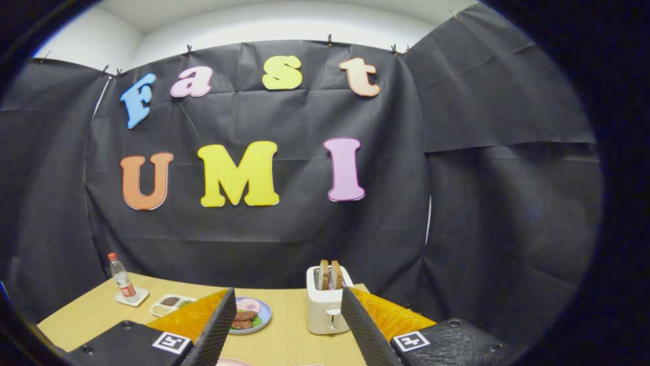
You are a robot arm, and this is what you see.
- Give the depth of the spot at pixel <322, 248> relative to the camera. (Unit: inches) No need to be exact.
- 34 in
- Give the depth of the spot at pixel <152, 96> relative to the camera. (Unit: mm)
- 734 mm
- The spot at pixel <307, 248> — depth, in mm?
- 844 mm
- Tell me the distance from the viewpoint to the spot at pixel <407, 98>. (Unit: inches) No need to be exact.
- 38 in
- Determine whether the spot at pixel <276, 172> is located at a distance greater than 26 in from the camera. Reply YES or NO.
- YES
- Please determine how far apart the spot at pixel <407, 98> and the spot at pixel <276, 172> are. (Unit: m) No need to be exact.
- 0.80 m
